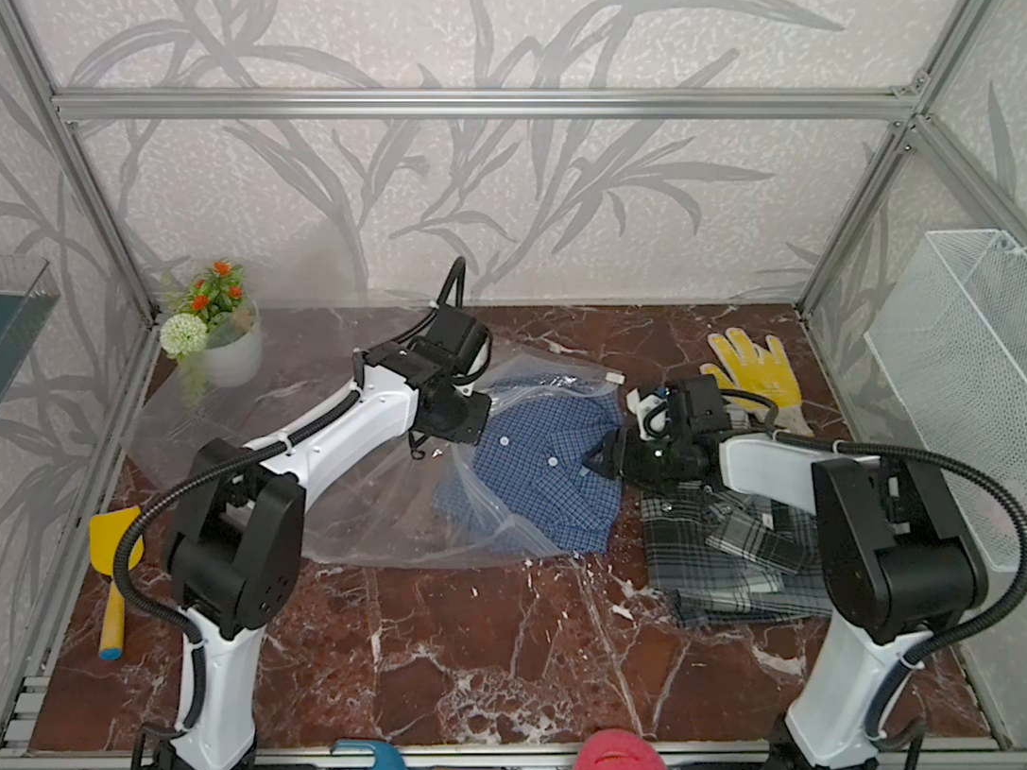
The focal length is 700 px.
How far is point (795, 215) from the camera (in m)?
1.134
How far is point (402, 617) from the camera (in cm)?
88.1
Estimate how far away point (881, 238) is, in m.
1.079
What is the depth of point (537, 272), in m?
1.219
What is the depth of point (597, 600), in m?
0.894
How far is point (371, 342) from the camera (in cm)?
117.6
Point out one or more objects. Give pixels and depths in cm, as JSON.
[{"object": "potted artificial flower plant", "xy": [216, 338], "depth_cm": 100.7}]
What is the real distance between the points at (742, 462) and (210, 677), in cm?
53.5
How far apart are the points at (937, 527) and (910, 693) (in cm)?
43.9
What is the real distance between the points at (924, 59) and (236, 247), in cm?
104.4
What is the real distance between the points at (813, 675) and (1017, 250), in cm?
53.5
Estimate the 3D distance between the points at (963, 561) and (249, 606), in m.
0.529
